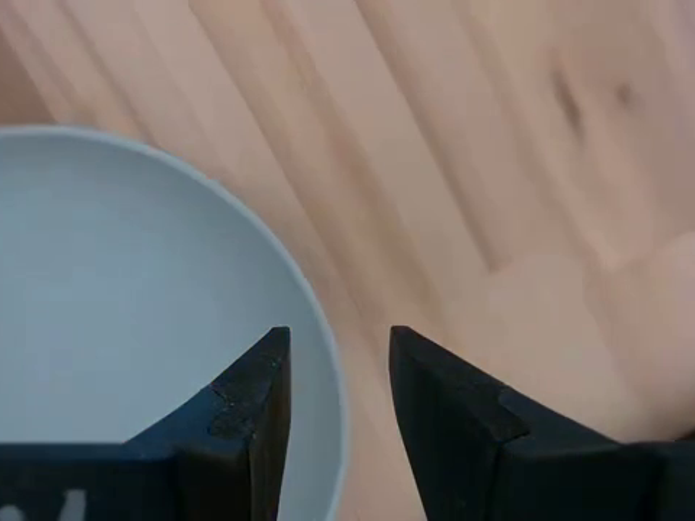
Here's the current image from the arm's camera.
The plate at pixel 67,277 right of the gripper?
no

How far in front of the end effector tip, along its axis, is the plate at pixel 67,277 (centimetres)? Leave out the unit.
6.6

